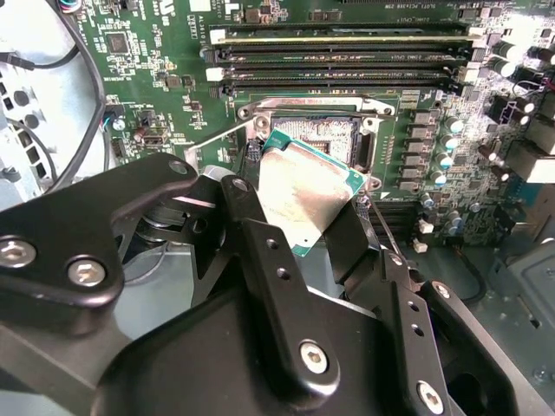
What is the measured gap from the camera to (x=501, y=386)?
84mm

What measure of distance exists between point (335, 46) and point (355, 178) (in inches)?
3.79

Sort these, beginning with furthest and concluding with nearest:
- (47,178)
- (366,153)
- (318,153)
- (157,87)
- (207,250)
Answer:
(47,178), (366,153), (157,87), (318,153), (207,250)

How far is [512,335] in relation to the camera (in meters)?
0.223

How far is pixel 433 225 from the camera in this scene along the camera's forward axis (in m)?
0.259

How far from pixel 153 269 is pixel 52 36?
17.2 cm

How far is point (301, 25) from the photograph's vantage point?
0.195 metres

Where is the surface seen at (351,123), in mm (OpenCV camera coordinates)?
(50, -55, 228)

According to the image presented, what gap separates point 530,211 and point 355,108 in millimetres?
154

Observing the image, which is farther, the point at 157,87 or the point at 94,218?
the point at 157,87

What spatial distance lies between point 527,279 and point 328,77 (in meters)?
0.186

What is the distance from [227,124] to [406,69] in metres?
0.118

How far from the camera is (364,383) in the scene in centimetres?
7.1

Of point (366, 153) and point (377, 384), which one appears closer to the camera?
point (377, 384)

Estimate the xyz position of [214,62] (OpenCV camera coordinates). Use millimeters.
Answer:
(-35, -81, 195)

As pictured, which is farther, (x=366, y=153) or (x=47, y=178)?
(x=47, y=178)

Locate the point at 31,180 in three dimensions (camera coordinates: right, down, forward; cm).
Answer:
(-12.8, -1.3, 17.8)

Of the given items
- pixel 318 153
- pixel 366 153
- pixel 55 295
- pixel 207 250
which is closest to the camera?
pixel 55 295

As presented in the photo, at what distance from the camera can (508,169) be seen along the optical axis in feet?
0.787

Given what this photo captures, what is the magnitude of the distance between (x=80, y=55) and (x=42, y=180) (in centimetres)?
9.8

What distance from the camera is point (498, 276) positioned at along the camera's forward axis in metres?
0.249

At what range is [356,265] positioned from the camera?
0.131m

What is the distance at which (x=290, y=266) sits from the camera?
8.5cm
